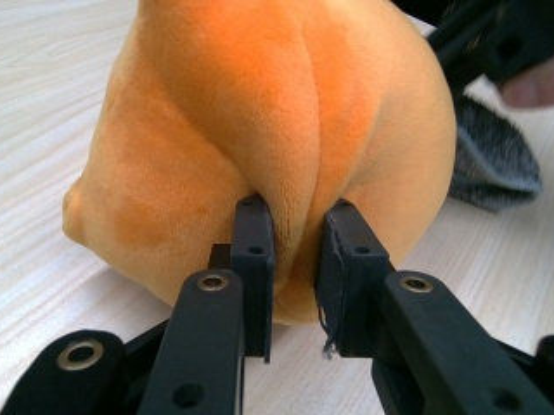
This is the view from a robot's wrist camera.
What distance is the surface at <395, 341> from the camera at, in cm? 6.9 cm
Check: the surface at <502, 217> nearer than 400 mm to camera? Yes
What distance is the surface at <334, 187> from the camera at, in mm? 92 mm
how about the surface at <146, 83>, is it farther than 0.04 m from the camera Yes
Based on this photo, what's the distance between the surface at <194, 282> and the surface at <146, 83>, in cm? 5.4 cm
